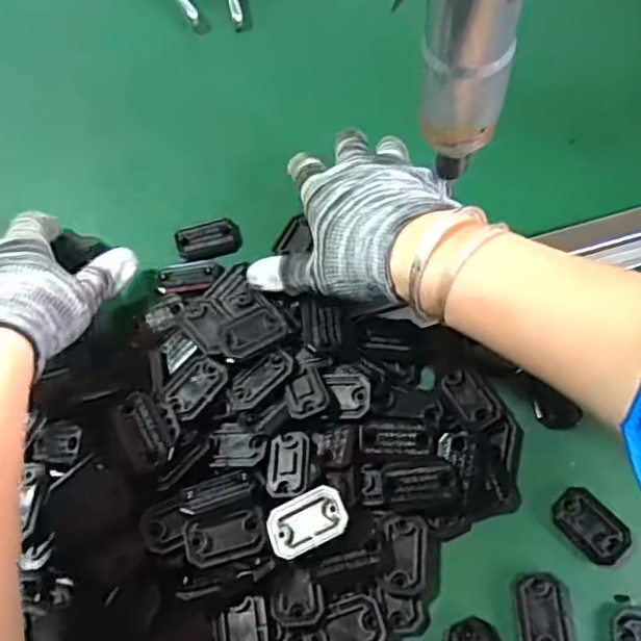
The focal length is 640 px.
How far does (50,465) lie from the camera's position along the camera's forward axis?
35.9 cm

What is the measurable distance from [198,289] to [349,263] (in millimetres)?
130

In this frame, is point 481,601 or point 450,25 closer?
point 450,25

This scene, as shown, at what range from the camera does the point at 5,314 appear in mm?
302

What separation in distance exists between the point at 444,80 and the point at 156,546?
27.0cm

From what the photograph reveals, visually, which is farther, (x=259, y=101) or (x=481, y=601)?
(x=259, y=101)

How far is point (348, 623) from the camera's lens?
33.4cm

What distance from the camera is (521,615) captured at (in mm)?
335

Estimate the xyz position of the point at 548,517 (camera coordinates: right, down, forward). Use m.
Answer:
(0.128, 0.111, 0.357)

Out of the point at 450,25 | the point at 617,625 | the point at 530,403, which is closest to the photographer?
the point at 450,25

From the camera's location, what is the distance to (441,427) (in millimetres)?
372

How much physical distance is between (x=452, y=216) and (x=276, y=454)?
6.30 inches

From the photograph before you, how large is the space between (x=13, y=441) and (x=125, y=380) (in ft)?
0.359

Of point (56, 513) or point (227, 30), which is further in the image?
point (227, 30)

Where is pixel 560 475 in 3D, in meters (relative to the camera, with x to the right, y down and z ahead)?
(0.139, 0.089, 0.367)

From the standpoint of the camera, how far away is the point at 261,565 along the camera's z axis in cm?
32.7

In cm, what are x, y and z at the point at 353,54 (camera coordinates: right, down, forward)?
(2.7, -21.7, 51.9)

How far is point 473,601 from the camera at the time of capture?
0.344 meters

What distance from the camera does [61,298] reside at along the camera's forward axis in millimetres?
337

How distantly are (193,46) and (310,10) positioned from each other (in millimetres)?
105

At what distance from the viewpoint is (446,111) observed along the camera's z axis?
1.019 ft

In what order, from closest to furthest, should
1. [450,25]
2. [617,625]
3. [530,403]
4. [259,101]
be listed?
[450,25] < [617,625] < [530,403] < [259,101]

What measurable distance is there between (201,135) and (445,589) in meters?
0.354
